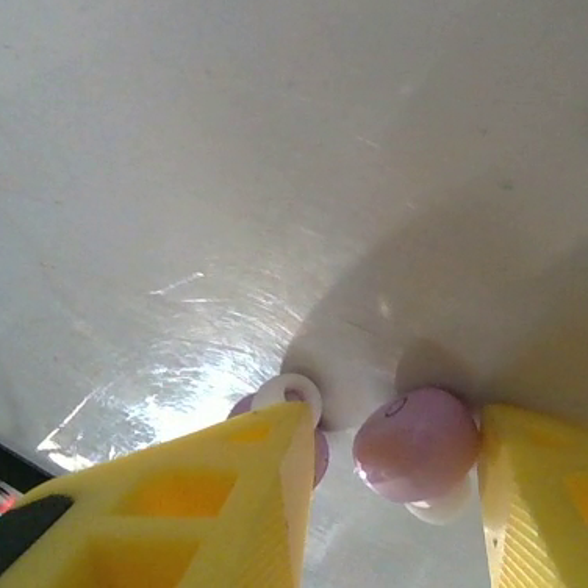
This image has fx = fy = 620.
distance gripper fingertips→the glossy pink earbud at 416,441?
approximately 0.9cm
